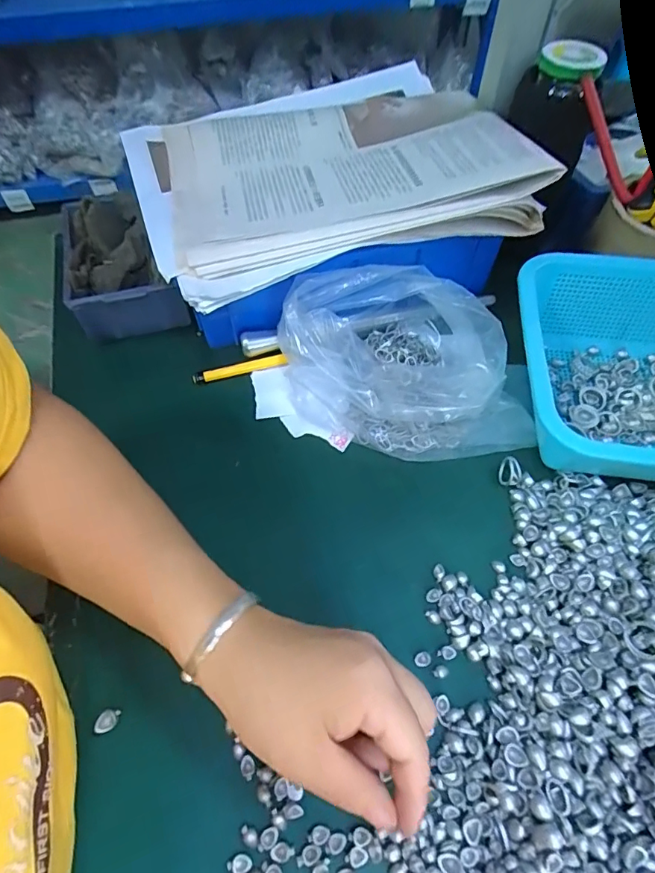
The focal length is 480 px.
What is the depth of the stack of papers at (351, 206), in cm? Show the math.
Edges: (157, 271), (565, 167)
Real size ≈ 34.4 cm
Apparent size = √((565 - 157)² + (271 - 167)²) = 421 px
Depth = focal length · real size / apparent size = 480 · 34.4 / 421 = 39.2 cm
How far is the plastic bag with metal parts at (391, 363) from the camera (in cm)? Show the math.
Edges: (280, 348), (507, 348)
Real size ≈ 17.7 cm
Apparent size = 507 - 280 = 227 px
Depth = focal length · real size / apparent size = 480 · 17.7 / 227 = 37.4 cm
